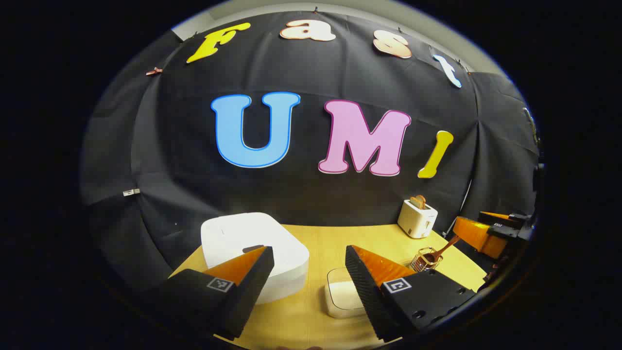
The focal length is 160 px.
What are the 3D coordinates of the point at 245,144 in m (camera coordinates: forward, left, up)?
(0.525, 0.238, 0.148)

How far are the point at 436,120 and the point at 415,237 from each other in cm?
63.4

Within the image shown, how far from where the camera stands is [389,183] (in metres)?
0.625

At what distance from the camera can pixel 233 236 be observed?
0.342 meters

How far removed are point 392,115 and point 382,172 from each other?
26.4 centimetres

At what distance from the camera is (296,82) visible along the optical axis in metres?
0.435

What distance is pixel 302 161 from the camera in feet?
1.862

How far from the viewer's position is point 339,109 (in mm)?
475

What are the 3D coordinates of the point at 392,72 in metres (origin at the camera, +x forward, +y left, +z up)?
(0.402, -0.320, 0.475)

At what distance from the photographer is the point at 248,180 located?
0.593 meters

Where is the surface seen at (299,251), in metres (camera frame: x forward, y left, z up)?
(0.313, 0.025, -0.181)

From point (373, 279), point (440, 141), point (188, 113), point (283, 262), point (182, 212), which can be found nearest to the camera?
point (373, 279)

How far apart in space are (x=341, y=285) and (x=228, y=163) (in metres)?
0.627

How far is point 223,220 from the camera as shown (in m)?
0.417

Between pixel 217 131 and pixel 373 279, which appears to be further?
pixel 217 131

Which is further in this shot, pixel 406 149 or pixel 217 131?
pixel 406 149

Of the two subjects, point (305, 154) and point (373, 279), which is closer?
point (373, 279)

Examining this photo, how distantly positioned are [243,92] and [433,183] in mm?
969

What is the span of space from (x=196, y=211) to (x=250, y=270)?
2.579 ft

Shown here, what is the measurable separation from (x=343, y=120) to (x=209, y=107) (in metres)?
0.509

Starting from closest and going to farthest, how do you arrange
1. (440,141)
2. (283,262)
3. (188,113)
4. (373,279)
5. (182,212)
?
(373,279) < (283,262) < (188,113) < (440,141) < (182,212)

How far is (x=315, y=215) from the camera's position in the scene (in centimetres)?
68.4

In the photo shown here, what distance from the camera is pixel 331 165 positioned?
1.891ft
